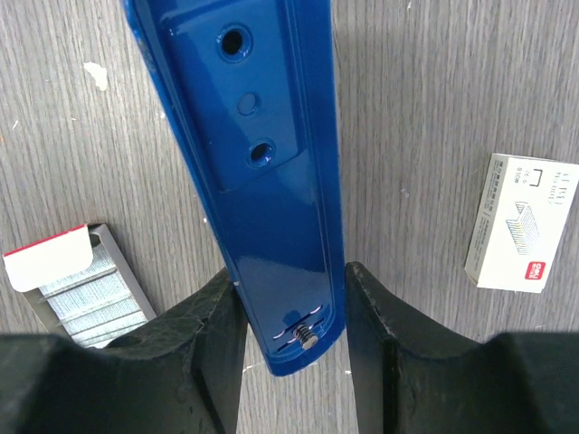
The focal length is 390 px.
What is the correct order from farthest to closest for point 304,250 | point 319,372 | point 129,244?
point 319,372
point 129,244
point 304,250

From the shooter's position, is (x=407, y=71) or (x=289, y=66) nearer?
(x=289, y=66)

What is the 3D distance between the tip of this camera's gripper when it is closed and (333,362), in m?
0.069

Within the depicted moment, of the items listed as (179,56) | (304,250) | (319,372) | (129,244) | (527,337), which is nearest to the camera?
(527,337)

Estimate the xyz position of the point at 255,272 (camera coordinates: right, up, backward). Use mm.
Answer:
(-9, -16, -110)

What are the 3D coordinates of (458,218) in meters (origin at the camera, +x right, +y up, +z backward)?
(0.075, -0.001, -0.171)

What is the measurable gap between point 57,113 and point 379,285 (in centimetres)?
13.5

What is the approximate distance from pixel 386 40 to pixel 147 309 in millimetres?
148

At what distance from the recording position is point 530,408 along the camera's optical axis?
0.031 m

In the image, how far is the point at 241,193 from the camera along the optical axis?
3.64 inches

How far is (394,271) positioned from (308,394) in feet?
0.254

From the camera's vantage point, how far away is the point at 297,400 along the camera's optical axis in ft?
0.643

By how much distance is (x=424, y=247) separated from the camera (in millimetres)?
174

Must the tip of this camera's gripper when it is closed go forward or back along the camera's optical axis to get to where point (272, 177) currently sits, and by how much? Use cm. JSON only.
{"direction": "back", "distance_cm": 5.4}

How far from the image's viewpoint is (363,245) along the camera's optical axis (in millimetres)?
173

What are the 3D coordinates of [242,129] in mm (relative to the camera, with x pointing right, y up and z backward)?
(-10, 18, -83)

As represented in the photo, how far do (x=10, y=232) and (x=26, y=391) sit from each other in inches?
6.39

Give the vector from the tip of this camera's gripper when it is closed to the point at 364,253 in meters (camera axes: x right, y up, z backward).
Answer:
(0.031, 0.003, -0.025)

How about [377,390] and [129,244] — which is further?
[129,244]

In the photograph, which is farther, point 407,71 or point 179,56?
point 407,71

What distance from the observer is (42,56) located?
14.6cm

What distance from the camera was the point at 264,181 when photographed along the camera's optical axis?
0.309 ft

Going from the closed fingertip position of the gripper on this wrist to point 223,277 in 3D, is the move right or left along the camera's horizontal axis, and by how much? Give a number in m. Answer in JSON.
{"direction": "left", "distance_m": 0.023}

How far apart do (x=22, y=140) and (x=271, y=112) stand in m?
0.121

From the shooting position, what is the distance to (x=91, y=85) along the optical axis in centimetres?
14.9

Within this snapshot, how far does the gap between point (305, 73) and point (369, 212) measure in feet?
0.311

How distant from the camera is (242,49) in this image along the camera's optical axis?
0.075 metres
